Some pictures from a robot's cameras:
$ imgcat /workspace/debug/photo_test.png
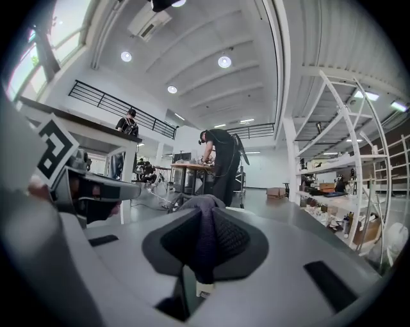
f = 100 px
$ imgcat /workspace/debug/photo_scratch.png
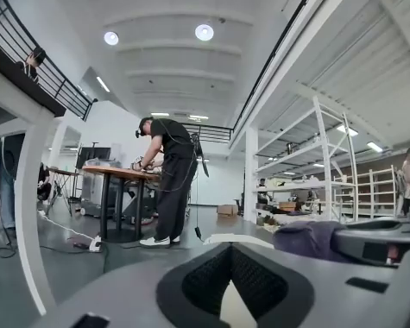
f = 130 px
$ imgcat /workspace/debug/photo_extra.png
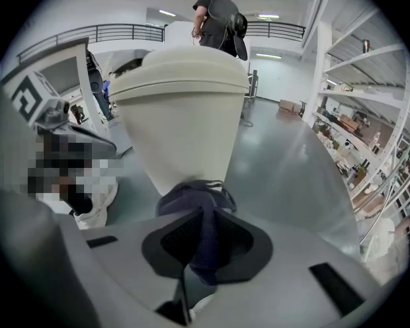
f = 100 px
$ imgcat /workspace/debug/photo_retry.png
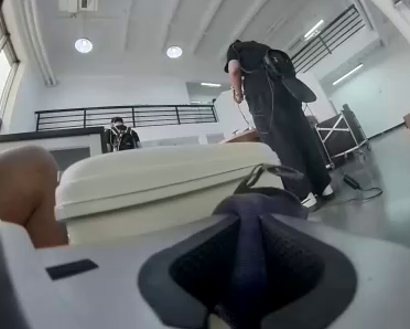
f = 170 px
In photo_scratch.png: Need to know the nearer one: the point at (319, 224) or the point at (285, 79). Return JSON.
{"result": "point at (319, 224)"}
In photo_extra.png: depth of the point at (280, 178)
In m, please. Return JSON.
{"result_m": 0.46}
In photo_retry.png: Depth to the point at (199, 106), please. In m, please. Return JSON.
{"result_m": 6.49}
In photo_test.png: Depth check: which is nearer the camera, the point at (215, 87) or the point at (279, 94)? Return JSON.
{"result": "point at (279, 94)"}
